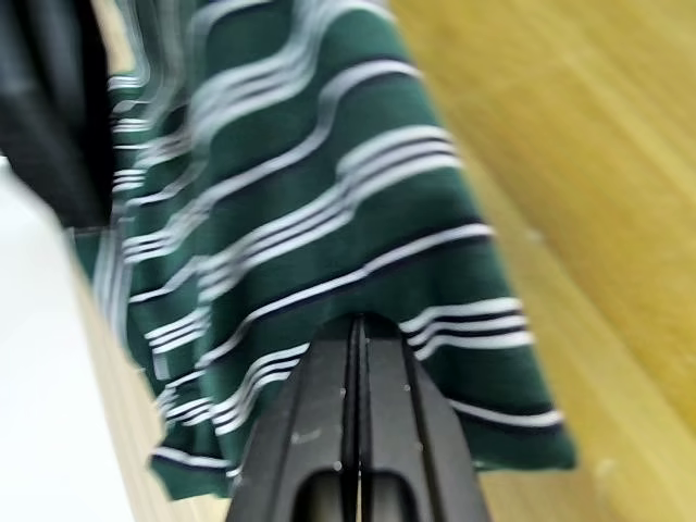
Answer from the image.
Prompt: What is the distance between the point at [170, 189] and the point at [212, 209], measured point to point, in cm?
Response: about 6.1 cm

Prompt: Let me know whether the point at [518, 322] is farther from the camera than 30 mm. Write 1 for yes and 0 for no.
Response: 1

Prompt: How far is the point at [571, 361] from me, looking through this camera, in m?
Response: about 0.114 m

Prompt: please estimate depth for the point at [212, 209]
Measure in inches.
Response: about 3.7 in

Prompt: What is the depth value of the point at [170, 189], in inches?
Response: about 5.5 in

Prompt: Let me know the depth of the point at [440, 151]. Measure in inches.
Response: about 2.8 in

